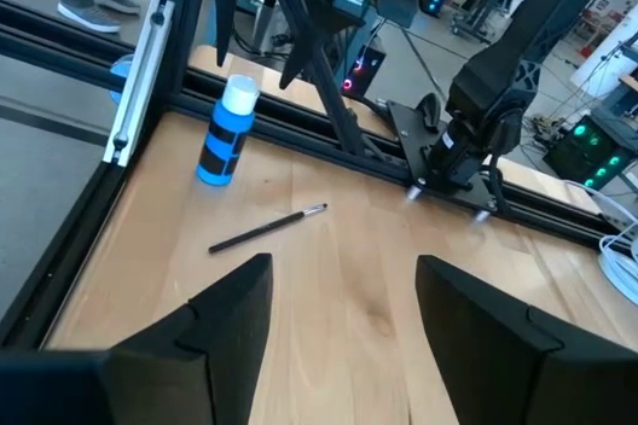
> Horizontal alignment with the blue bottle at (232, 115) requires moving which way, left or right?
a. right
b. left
b.
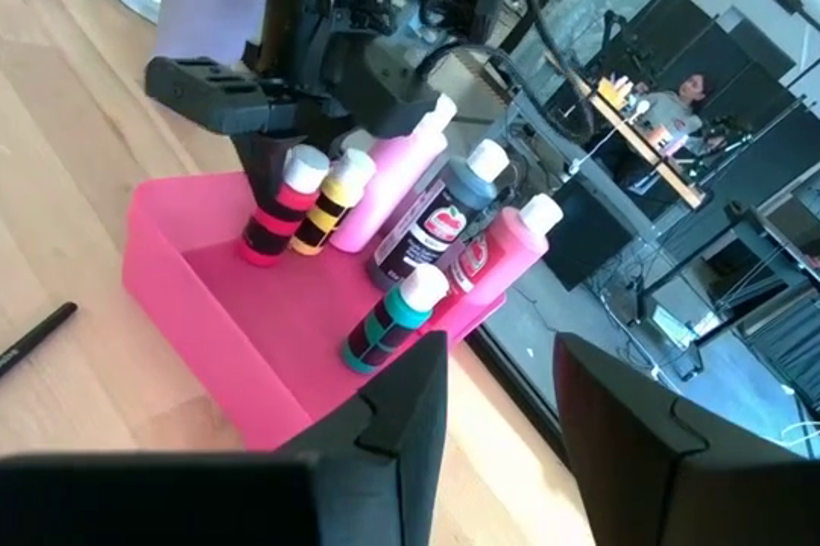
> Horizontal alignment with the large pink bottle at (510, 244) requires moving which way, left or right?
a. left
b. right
b.
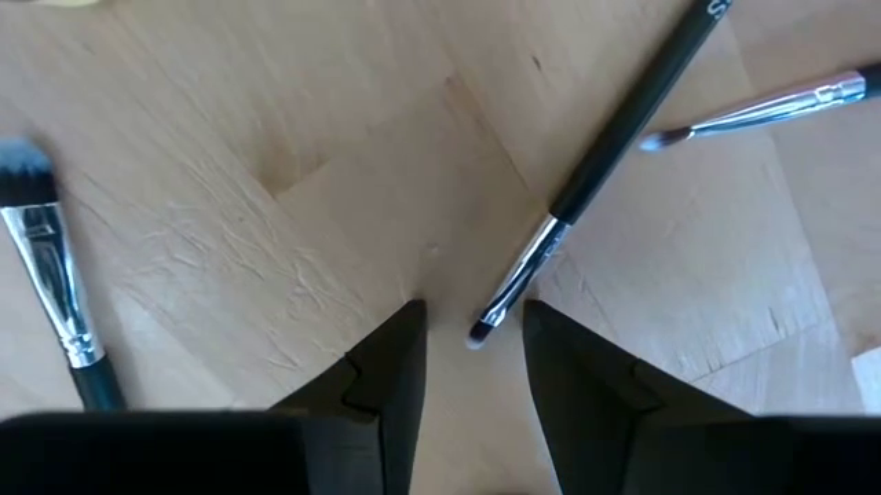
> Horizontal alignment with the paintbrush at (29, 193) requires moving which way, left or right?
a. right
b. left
b.
